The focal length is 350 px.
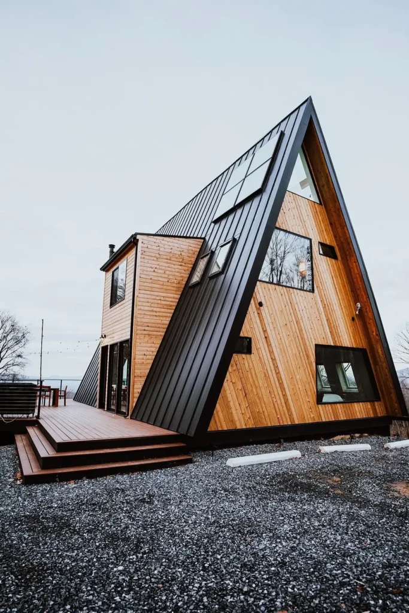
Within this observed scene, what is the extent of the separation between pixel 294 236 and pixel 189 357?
12.3 feet

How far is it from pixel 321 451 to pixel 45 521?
4632 millimetres

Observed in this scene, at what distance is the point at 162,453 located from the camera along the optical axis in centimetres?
524

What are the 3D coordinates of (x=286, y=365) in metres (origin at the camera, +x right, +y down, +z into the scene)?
(1.67, 1.20, 7.02)

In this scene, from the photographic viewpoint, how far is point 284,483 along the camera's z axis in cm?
430

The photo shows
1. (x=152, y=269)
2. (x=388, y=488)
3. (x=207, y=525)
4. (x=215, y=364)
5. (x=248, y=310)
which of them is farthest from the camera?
(x=152, y=269)

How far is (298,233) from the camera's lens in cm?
800

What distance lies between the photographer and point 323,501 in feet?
12.0

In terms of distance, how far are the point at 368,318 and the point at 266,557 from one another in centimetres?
725

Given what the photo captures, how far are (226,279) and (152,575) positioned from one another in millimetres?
5024

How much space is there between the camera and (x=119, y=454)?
4.91 m

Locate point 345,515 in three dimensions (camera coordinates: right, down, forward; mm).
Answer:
(1349, 1992, 3299)

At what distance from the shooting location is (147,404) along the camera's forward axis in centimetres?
708

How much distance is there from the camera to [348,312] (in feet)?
28.1

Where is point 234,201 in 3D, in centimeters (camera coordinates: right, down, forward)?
(71, -249, 820)

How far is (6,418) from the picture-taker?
22.8ft

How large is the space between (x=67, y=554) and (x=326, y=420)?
6155mm

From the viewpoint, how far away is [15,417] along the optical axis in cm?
704

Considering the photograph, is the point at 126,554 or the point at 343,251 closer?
the point at 126,554

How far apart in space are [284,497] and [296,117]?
778 centimetres

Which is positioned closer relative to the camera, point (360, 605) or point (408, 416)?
point (360, 605)

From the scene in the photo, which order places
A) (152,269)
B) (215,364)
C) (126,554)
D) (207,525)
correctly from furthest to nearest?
(152,269) > (215,364) > (207,525) > (126,554)

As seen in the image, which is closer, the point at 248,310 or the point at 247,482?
the point at 247,482
